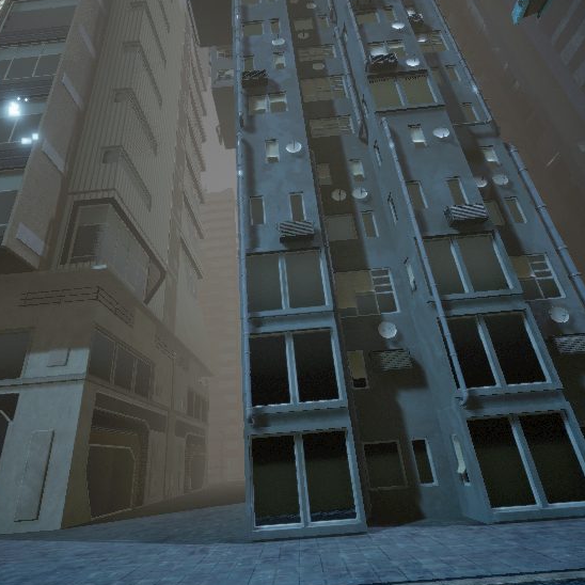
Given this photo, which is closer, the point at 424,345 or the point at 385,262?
the point at 424,345

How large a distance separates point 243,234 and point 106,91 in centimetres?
2206

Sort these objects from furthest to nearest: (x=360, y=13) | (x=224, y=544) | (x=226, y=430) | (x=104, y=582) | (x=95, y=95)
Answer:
(x=226, y=430), (x=95, y=95), (x=360, y=13), (x=224, y=544), (x=104, y=582)

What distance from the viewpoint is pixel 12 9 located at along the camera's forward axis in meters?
26.0

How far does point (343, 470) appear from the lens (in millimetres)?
9095

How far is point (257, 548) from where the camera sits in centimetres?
763

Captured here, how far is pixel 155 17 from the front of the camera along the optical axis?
33180 mm

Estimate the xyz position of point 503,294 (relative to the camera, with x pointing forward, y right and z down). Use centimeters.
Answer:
(1111, 665, 8)

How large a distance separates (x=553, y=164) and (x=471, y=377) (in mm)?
28568

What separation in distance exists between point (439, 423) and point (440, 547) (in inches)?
181

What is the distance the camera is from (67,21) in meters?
24.9

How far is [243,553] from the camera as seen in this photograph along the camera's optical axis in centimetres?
724

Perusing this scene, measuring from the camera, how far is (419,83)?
16238 millimetres

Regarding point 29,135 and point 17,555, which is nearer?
point 17,555

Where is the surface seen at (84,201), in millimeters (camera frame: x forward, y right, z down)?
(20835, -12838, -5588)

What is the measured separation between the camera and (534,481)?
8850 millimetres

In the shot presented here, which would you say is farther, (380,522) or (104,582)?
(380,522)

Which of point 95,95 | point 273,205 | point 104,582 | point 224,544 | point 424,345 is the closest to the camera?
point 104,582

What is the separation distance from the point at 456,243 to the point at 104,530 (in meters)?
16.3

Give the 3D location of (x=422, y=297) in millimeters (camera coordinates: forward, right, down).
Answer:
(11490, 4268, 190)

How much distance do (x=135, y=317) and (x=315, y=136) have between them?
15.3 metres

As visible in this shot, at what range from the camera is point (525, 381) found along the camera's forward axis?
10.1m

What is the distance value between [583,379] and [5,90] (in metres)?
32.9
